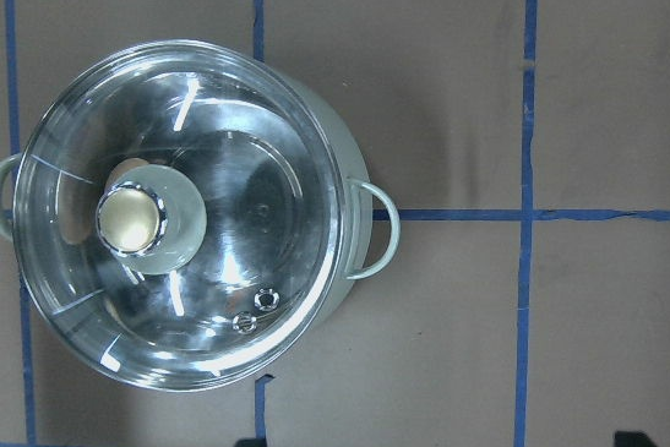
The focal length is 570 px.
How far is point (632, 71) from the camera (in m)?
0.488
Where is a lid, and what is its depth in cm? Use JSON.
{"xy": [178, 202], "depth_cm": 35.6}
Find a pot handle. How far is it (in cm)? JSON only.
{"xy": [365, 272], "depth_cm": 40.4}
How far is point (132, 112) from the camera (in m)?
0.444
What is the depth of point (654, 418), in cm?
51.2
